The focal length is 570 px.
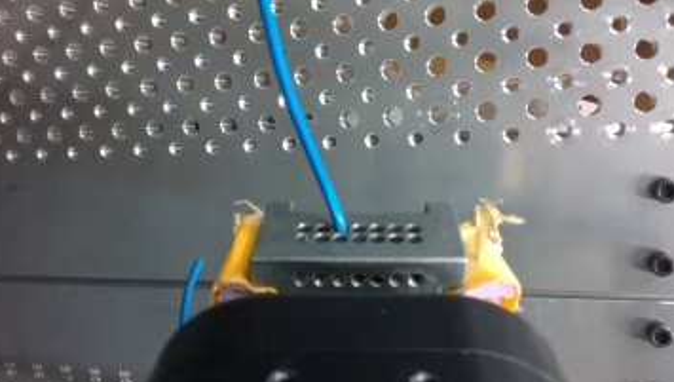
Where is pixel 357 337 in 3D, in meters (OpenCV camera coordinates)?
(0.003, 0.020, 0.079)

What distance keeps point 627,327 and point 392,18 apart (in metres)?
0.165

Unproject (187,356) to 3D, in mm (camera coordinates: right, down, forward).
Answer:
(-20, 22, 78)

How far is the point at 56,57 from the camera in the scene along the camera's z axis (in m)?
0.293

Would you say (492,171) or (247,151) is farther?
(247,151)

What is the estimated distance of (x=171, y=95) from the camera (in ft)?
0.913

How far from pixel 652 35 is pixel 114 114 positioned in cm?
24.3

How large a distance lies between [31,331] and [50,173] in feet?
0.317

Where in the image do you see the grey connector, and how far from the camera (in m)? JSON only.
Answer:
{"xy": [354, 240], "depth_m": 0.116}

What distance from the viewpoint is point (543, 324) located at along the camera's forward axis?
24.7cm

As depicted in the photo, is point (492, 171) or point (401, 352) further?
point (492, 171)

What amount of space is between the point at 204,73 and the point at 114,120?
2.21 inches

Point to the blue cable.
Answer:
(291,101)

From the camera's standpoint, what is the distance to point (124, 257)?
12.01 inches

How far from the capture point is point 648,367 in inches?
9.33

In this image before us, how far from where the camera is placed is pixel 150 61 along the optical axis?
0.913ft

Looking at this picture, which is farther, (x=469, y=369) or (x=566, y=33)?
(x=566, y=33)

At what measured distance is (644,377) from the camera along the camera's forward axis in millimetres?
238

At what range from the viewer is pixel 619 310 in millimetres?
236
